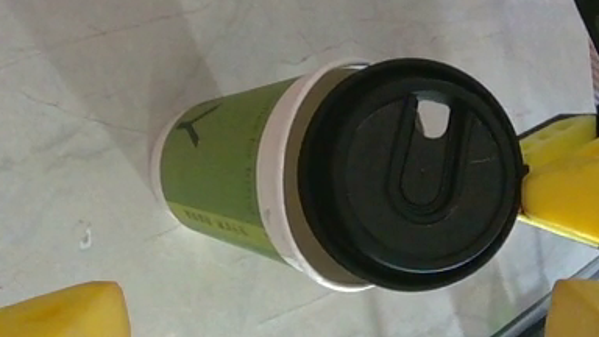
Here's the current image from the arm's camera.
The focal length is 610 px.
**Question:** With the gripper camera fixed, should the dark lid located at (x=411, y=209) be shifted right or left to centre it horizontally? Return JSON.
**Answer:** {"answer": "left"}

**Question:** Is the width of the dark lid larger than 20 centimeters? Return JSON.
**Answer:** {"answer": false}

